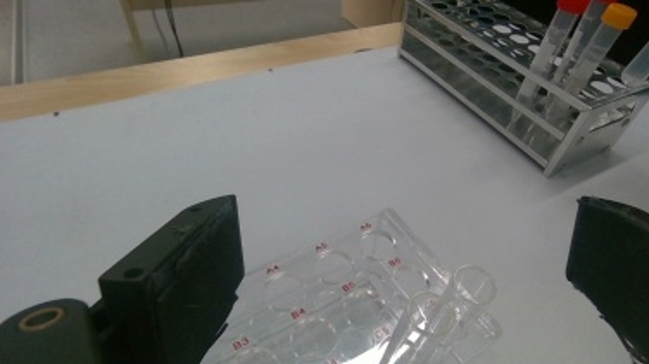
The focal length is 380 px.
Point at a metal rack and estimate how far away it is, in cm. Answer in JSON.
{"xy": [472, 40], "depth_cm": 35.9}
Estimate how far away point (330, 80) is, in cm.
40.9
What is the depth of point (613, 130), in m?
0.34
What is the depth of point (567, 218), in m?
0.30
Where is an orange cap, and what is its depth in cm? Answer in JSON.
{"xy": [618, 16], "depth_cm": 27.7}
